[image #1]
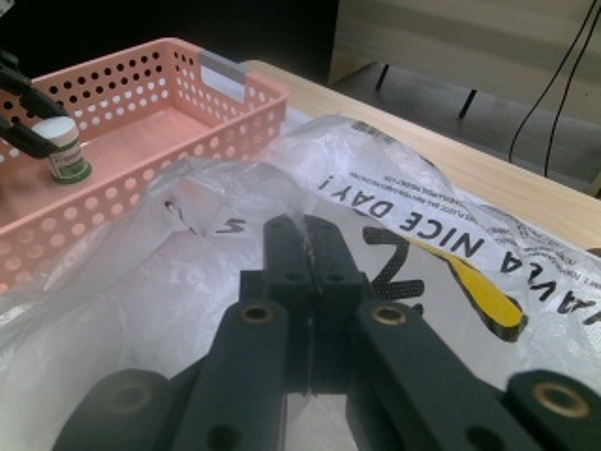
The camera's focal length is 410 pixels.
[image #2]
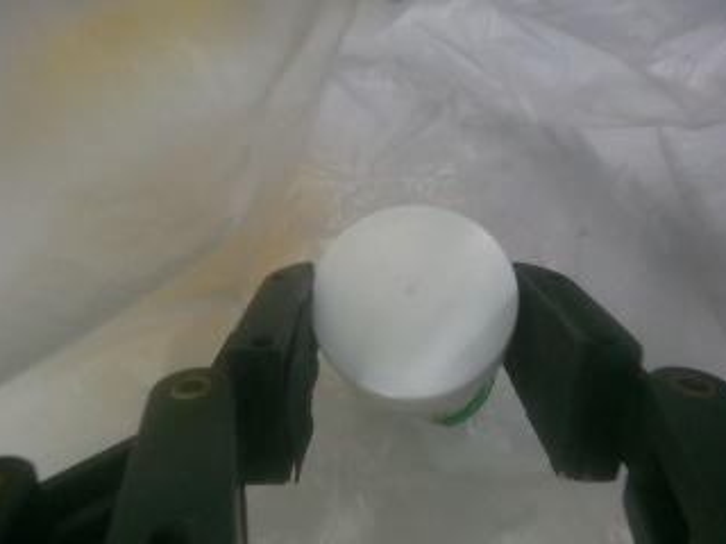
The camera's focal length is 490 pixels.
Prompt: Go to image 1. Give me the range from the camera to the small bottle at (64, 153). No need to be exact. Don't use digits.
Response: Thirty-seven centimetres

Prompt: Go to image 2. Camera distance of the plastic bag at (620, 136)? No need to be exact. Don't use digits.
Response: Twenty-two centimetres

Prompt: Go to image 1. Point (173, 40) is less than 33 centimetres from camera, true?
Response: Nope

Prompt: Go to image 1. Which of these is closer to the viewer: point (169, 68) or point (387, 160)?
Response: Point (387, 160)

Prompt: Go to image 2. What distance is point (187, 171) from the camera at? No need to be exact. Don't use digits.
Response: Nineteen centimetres

